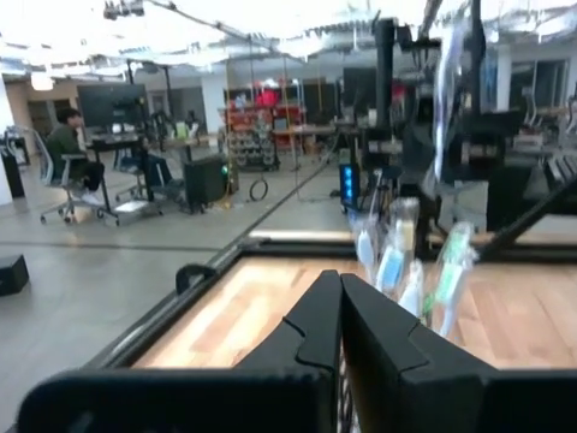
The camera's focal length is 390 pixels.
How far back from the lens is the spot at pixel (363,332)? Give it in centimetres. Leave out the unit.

7.6

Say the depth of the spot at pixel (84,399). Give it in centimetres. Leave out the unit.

3.6

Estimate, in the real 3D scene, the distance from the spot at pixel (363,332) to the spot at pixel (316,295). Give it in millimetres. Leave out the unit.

16

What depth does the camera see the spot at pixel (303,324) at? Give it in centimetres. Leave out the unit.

7.3

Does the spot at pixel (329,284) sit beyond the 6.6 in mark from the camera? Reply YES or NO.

NO.

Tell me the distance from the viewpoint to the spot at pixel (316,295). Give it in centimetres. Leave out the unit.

8.9

